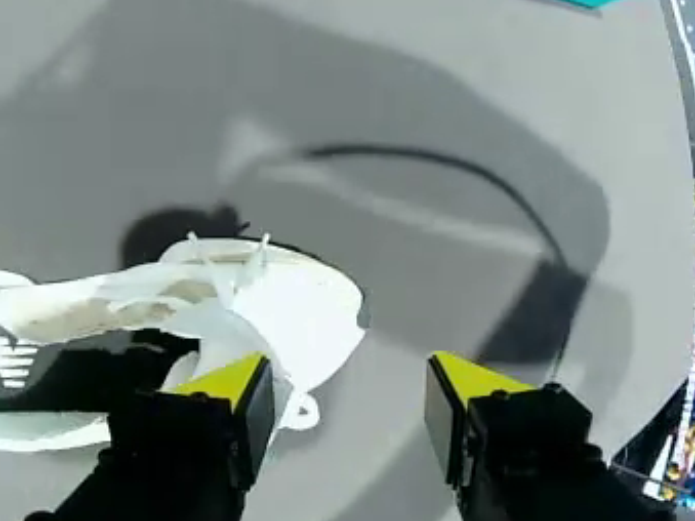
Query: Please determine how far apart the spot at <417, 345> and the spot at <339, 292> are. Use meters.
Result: Straight line: 0.121 m.
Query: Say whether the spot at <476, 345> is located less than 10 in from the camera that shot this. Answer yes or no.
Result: No
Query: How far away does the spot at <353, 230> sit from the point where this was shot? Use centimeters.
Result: It's 30.5 cm away.
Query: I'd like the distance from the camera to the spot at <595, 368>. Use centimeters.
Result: The depth is 44.8 cm.
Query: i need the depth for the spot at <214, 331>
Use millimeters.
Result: About 202 mm.
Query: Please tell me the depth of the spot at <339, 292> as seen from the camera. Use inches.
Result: Around 9.6 in.
